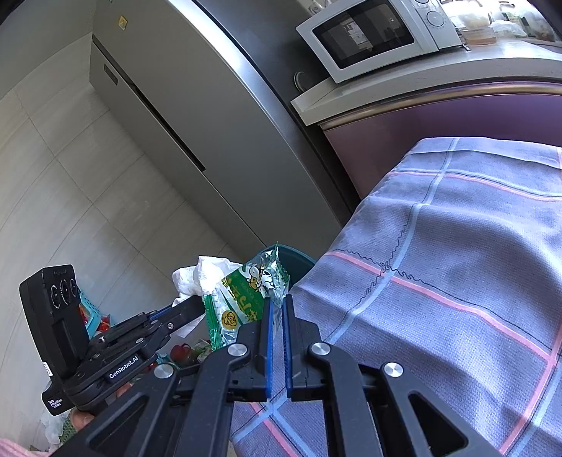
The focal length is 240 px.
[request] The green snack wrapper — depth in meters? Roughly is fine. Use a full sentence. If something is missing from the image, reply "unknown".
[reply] The camera is separated from the green snack wrapper by 0.14 metres.
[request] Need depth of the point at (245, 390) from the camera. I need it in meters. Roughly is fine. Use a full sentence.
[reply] The point at (245, 390) is at a depth of 0.06 metres.
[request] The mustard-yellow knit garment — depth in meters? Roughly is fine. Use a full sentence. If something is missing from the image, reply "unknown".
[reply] unknown
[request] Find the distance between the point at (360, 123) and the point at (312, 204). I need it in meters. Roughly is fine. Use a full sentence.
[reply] The point at (360, 123) and the point at (312, 204) are 0.30 metres apart.
